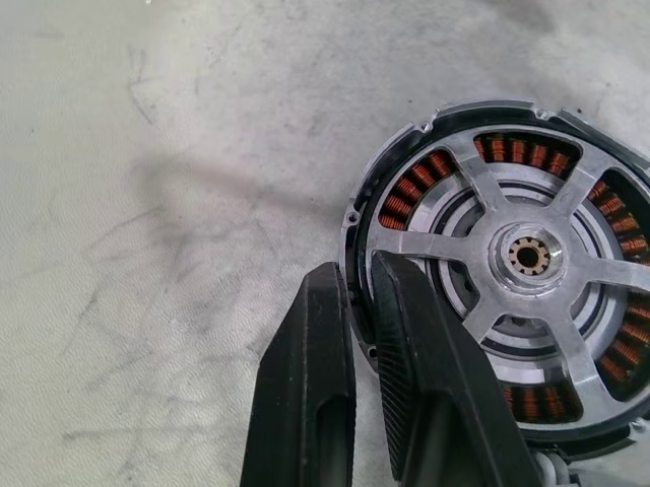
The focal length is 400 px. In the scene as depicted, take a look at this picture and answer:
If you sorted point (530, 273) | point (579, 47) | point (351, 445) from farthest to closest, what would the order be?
point (579, 47) → point (530, 273) → point (351, 445)

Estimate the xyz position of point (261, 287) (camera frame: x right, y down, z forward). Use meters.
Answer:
(-0.018, 0.014, 0.123)

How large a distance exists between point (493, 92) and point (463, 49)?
0.77 inches

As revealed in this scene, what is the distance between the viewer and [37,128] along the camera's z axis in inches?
4.83

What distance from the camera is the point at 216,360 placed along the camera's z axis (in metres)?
0.116

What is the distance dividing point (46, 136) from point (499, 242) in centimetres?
13.7

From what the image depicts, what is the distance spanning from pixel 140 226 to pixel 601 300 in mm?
131

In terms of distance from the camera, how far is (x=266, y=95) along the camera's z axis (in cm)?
13.8

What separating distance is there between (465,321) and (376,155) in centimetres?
5.2

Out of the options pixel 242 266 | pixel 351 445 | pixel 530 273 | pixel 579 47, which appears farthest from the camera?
pixel 579 47

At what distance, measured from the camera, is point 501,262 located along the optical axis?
0.338 ft

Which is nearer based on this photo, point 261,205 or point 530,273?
point 530,273

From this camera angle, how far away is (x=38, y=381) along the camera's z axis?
0.110 m

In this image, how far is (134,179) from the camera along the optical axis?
0.406 ft

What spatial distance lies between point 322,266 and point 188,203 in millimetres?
54

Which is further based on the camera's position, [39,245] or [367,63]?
[367,63]

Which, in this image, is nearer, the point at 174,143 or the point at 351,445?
the point at 351,445

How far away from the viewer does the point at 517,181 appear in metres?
0.114

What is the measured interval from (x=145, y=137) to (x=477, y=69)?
0.119 m

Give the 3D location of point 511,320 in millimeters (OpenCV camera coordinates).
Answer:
(50, 20, 105)

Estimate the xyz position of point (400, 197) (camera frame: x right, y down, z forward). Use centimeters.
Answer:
(2.3, -1.3, 11.6)

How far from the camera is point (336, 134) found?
5.47 inches

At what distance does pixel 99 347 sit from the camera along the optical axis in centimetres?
11.3
